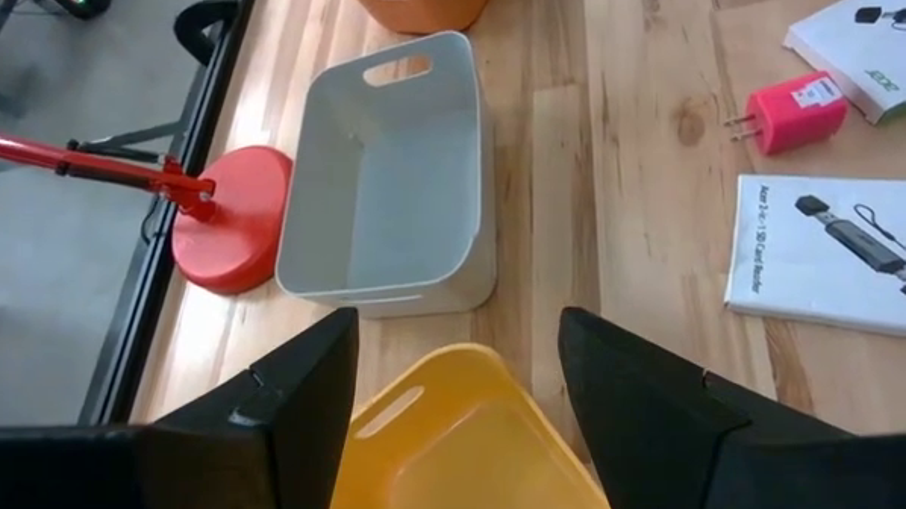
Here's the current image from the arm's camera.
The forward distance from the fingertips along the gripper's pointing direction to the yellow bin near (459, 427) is 16.2cm.
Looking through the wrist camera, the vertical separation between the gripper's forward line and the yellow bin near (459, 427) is 16.3cm down.
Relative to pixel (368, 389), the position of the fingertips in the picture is higher.
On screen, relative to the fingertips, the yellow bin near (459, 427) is lower.
